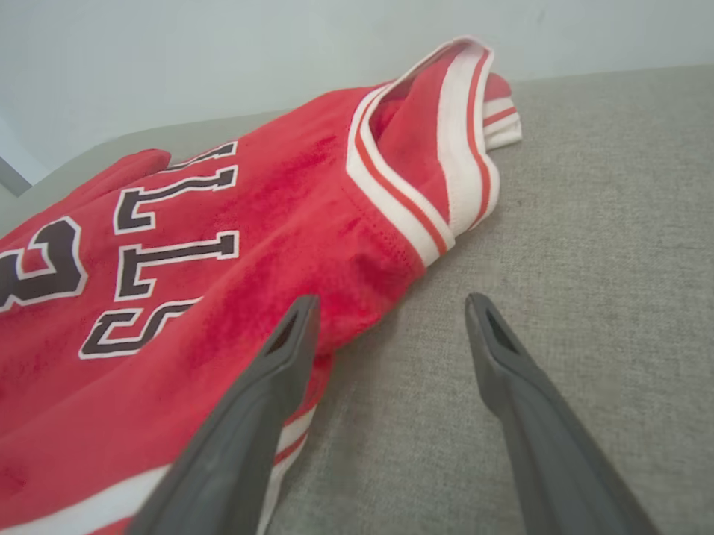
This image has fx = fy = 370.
From the viewpoint of this shot, is the collar at x=435, y=140 under 0.3 m away?
[A] No
[B] Yes
B
Point x=307, y=312 — depth?
[A] 0.10 m
[B] 0.19 m
[C] 0.03 m
[D] 0.05 m
A
Roughly how far is point x=453, y=106 from the collar at x=435, y=140 in the actual scene?
[A] 0.06 m
[B] 0.04 m
[C] 0.02 m
C
How far is point x=519, y=199 from point x=481, y=259?
[A] 0.04 m
[B] 0.07 m
A
